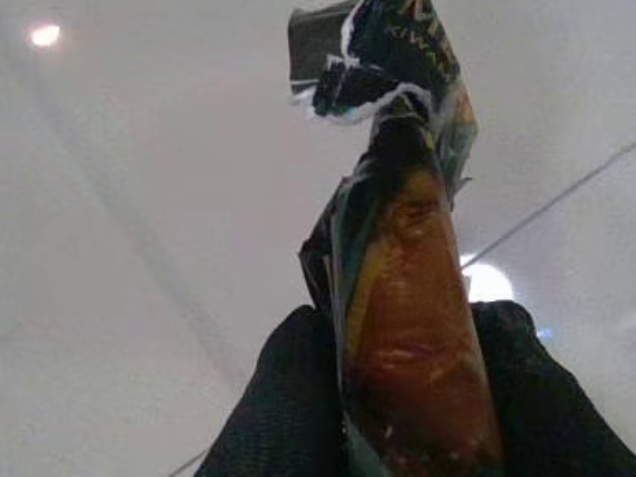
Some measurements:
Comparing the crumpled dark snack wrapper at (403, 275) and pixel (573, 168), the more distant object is pixel (573, 168).
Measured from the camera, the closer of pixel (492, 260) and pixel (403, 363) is pixel (403, 363).
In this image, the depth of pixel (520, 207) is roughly 22.0 inches.
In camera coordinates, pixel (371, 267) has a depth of 2.8 inches.
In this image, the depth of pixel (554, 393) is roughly 2.6 inches.
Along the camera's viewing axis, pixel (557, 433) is 2.5 inches out.
